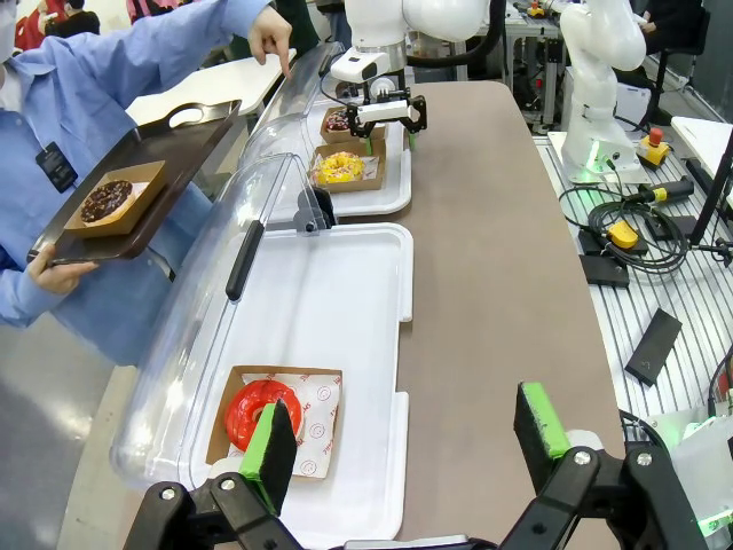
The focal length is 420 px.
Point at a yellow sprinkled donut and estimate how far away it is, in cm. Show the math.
Position in the image: (341, 166)
Endpoints: (315, 170), (363, 165)
Size in pixels = sqrt((363 - 315)**2 + (170 - 165)**2) = 48 px
Real size ~ 9.3 cm
Depth = focal length * real size / size in pixels = 420 * 9.3 / 48 = 81.4 cm
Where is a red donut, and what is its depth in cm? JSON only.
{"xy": [247, 403], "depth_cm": 44.0}
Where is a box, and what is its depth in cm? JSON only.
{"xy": [357, 148], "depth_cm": 83.4}
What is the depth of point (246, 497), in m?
0.089
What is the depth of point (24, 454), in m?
1.248
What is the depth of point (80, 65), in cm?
49.2
